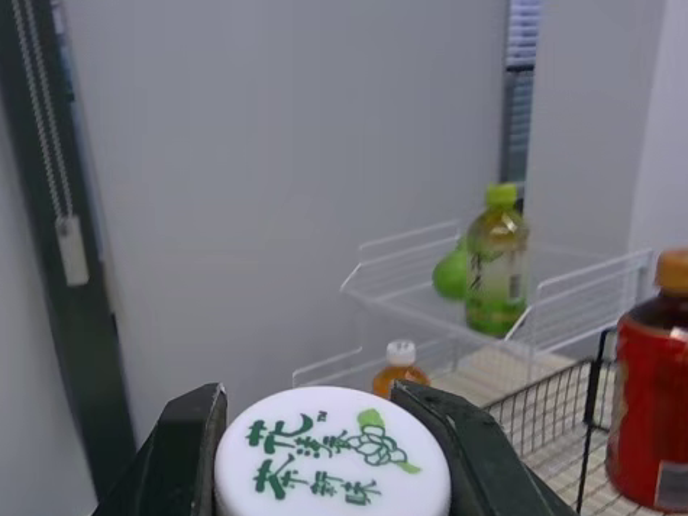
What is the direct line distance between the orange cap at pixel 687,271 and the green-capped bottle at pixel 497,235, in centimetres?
That's roughly 28.2 centimetres.
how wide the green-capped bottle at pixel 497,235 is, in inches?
Probably around 2.2 inches.
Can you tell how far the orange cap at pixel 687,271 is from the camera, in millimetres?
About 306 millimetres from the camera.
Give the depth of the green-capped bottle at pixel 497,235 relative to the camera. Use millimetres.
Approximately 579 millimetres.
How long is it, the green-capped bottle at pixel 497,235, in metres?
0.157 metres or so.
